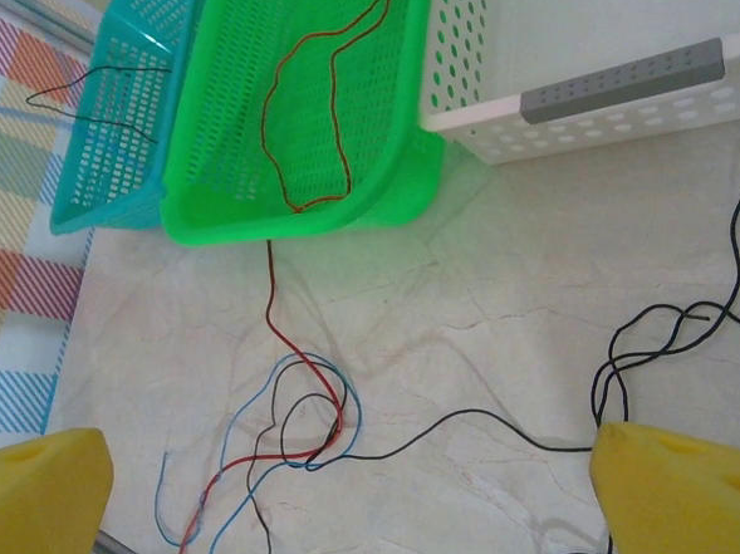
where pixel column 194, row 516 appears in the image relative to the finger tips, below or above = Below.
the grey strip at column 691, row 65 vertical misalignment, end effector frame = Up by 5.8 cm.
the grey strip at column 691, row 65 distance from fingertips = 20.7 cm.
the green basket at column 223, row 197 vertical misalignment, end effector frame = Down by 7.5 cm.
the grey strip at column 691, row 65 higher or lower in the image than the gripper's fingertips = Higher.
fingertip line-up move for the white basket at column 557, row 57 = Right by 14.0 cm, up by 5.3 cm.
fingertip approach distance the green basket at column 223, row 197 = 37.5 cm.
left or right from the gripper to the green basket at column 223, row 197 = Left.
